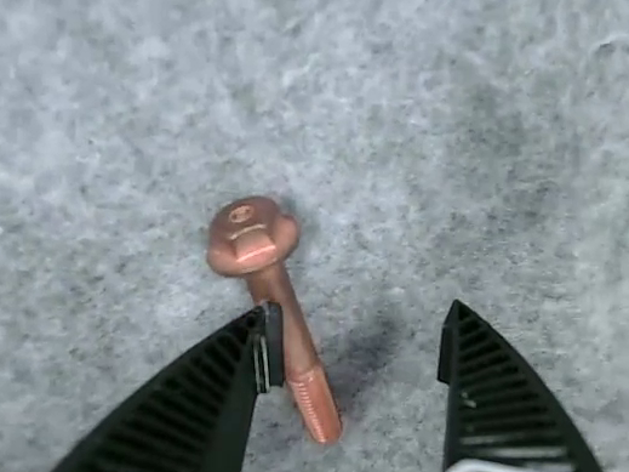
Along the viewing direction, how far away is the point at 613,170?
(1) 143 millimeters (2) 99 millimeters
(1)
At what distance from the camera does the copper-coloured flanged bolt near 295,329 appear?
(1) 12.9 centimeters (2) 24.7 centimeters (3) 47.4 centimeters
(1)
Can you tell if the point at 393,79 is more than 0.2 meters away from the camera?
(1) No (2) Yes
(1)
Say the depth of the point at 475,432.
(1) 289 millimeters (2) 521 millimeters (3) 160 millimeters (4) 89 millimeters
(4)
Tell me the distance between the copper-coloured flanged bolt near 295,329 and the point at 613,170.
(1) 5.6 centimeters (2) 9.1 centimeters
(2)
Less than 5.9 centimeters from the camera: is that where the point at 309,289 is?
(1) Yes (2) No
(2)
